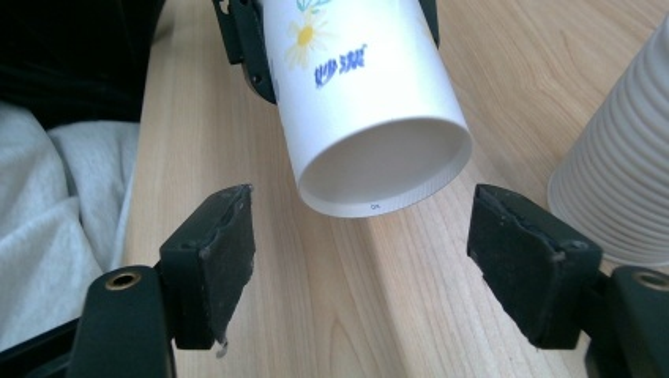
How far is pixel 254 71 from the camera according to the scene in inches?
5.10

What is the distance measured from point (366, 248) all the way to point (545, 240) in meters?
0.13

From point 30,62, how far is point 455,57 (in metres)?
0.34

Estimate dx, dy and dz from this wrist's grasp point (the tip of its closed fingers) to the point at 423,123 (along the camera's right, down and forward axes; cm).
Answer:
(1.7, -2.7, -1.5)

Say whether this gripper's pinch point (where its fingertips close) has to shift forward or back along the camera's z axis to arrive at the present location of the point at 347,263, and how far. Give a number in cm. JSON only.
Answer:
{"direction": "forward", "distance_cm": 8.5}

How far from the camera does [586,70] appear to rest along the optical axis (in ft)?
0.81

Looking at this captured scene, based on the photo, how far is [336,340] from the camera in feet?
0.58

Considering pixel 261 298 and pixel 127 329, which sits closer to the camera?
pixel 127 329

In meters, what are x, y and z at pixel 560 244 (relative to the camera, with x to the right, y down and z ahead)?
(0.045, 0.011, 0.067)

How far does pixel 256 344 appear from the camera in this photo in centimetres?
18.2

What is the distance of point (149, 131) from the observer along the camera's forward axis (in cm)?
28.1

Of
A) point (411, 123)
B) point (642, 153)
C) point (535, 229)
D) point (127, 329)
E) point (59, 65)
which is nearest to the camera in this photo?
point (127, 329)

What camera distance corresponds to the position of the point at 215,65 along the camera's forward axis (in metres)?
0.31

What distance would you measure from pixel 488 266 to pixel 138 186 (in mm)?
247

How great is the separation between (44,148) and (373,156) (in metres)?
0.29

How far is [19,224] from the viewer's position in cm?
22.4

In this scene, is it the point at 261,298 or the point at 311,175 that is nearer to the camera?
the point at 311,175

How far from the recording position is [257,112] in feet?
0.90

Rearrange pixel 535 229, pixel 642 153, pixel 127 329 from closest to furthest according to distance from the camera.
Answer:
pixel 127 329 → pixel 535 229 → pixel 642 153

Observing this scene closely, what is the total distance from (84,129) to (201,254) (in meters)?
0.31

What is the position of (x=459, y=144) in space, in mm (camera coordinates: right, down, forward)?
(40, -14, 107)

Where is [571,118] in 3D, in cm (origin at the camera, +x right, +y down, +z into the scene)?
(15.9, -4.7, 22.6)

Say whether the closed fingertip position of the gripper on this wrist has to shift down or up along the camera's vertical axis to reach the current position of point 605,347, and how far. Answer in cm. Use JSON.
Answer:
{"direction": "down", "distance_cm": 2.1}

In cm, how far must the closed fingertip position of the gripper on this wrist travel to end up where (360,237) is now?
9.5

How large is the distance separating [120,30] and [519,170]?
0.34 m

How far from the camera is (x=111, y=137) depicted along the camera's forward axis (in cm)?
29.9

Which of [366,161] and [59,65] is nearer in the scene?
[366,161]
